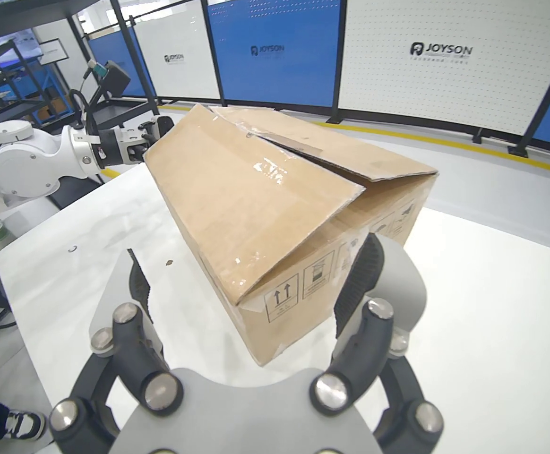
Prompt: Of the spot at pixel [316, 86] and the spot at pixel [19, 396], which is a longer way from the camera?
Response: the spot at pixel [316, 86]

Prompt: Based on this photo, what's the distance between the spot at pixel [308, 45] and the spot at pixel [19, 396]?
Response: 299 cm

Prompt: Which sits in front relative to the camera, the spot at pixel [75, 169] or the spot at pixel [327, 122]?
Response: the spot at pixel [75, 169]

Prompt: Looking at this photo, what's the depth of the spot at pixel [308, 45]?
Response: 204 cm

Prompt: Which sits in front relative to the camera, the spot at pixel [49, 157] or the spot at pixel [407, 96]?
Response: the spot at pixel [49, 157]

